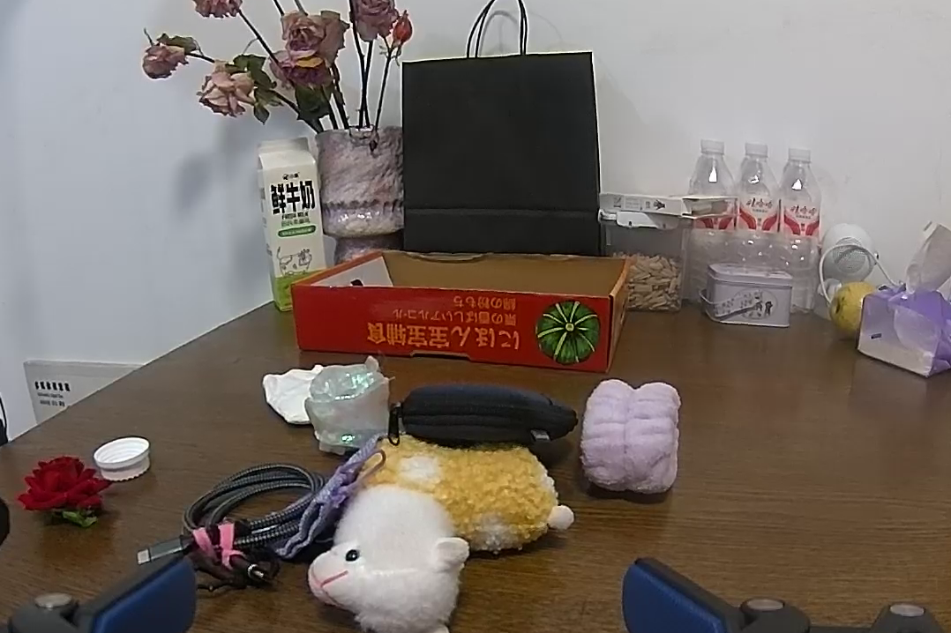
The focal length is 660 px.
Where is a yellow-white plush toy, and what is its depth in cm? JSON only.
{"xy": [437, 522], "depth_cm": 28.2}
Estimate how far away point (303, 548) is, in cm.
33.2
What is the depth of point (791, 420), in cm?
46.0
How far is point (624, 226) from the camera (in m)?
0.750
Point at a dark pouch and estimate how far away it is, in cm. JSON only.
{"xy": [481, 416], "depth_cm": 32.3}
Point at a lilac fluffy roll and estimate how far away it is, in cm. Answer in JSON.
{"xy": [631, 434], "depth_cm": 35.6}
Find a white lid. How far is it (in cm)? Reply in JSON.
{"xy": [123, 457], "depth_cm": 42.5}
